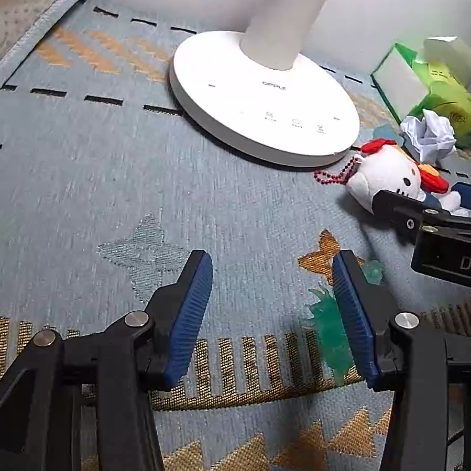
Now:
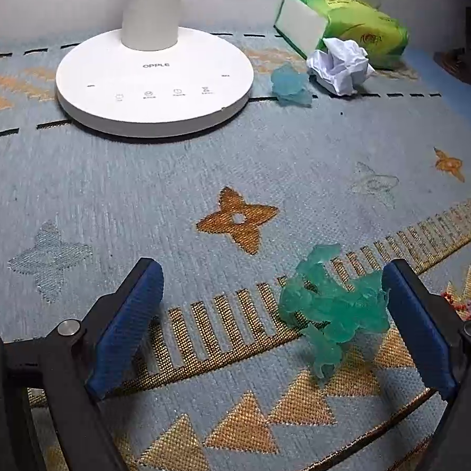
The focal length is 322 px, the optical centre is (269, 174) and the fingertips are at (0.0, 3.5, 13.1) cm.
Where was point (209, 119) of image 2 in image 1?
[320, 159]
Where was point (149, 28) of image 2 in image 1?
[276, 46]
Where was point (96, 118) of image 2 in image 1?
[213, 120]
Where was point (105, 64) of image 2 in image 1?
[226, 67]
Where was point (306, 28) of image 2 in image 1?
[405, 90]
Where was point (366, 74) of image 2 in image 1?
[449, 152]
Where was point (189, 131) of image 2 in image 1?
[300, 165]
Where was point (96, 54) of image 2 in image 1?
[217, 53]
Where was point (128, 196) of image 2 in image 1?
[237, 213]
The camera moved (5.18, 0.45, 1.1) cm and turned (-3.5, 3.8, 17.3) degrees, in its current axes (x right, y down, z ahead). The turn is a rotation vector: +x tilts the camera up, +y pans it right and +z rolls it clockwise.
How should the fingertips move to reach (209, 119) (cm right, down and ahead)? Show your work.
In image 1: (320, 159)
Lens distortion: small
Without the rotation = (320, 159) rotated by (3.5, -3.8, -17.3) degrees = (289, 128)
Disparity in x = 289 − 209 = 80 px
Pixels from centre = 289 − 269 = 20 px
Depth = (focal length × move right − pixels from centre × move ahead) ÷ disparity = (322 × 5.18 − 20 × 1.1) ÷ 80 = (1667.96 − 22) ÷ 80 = 1645.96 ÷ 80 = 20.6 cm
Right of the camera = (x − centre x) × depth ÷ focal length = (209 − 269) × 20.6 ÷ 322 = -3.8 cm
Down from the camera = (y − centre y) × depth ÷ focal length = (119 − 174) × 20.6 ÷ 322 = -3.5 cm
Offset = (right, down, depth) − fingertips = (-3.8, -3.5, 20.6) − (0.0, 3.5, 13.1) = (-3.8, -7.0, 7.5) cm
Would closing now pinch that exact spot? no
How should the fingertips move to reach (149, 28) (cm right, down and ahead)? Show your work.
In image 1: (276, 46)
Lens distortion: too large to triangulate
Depth by eye ≈ 22.5 cm
Right of the camera ≈ -9.5 cm
Down from the camera ≈ -11.6 cm
Offset = (right, down, depth) − fingertips = (-9.5, -11.6, 22.5) − (0.0, 3.5, 13.1) = (-9.5, -15.1, 9.4) cm
Would closing now pinch that exact spot? no
